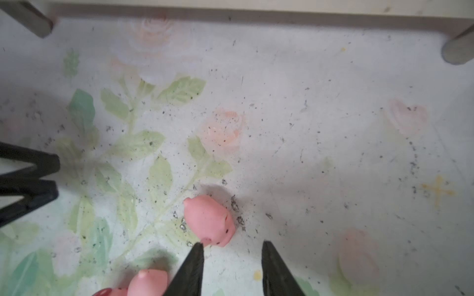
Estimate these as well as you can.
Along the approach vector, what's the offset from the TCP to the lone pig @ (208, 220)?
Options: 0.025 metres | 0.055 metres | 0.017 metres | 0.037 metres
0.037 metres
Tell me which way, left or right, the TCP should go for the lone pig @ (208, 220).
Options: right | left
left
